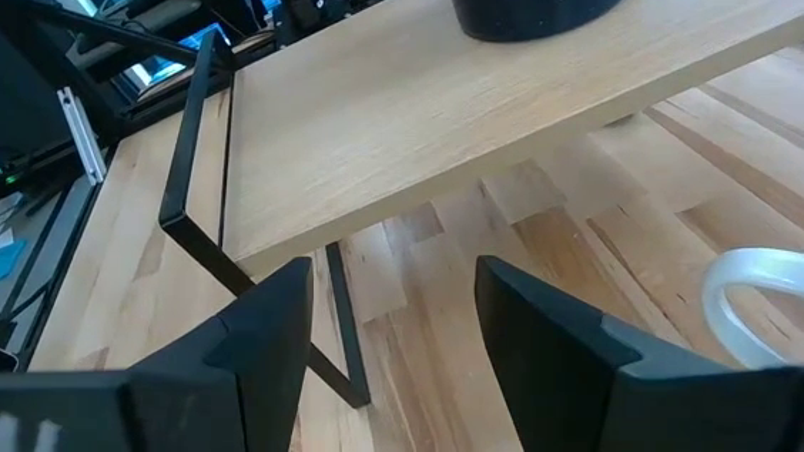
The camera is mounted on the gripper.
- If the two vertical halves of the frame changed places, would the handle be found to the left of the centre line?
= yes
- For someone standing in front of the camera and facing it, is the handle to their right or left?
= left
